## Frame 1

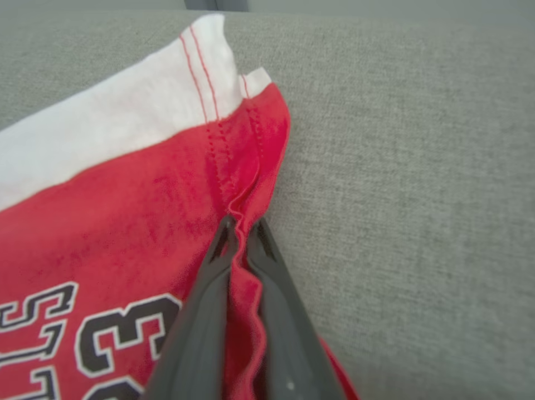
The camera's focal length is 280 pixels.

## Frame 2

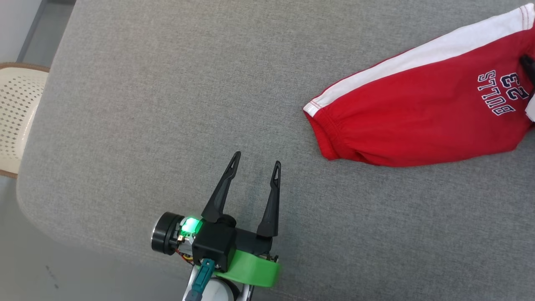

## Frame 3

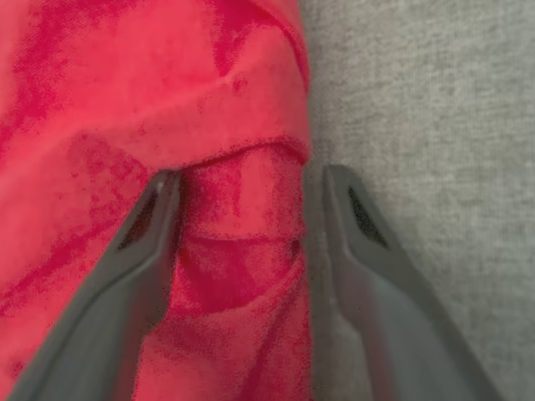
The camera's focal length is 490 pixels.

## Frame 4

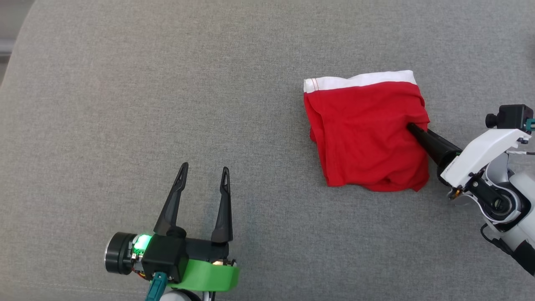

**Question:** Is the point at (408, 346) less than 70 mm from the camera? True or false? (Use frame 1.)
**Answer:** False.

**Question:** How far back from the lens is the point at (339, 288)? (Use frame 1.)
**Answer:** The distance from the camera to the point at (339, 288) comes out to 93 mm.

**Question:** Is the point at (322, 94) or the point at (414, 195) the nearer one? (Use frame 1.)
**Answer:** Looking at the point at (322, 94) and the point at (414, 195), what sits nearer the lens is the point at (414, 195).

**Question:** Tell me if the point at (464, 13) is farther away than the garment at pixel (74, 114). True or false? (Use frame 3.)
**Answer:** False.

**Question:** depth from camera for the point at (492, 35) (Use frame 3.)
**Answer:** Along the camera's viewing axis, the point at (492, 35) is 89 mm out.

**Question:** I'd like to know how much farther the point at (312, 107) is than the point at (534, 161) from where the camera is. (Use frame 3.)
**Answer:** With the point at (534, 161) set to zero depth, the point at (312, 107) sits at 28 mm.

